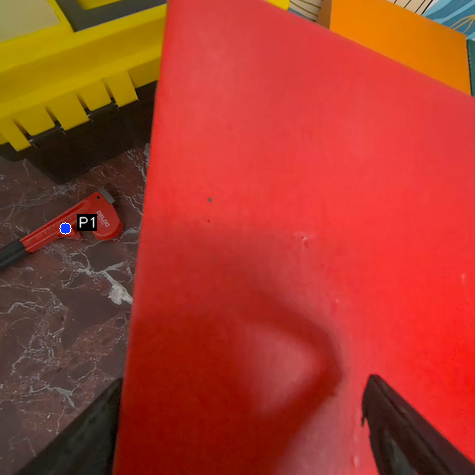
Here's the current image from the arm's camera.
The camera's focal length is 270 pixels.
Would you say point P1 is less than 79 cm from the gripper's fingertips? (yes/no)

yes

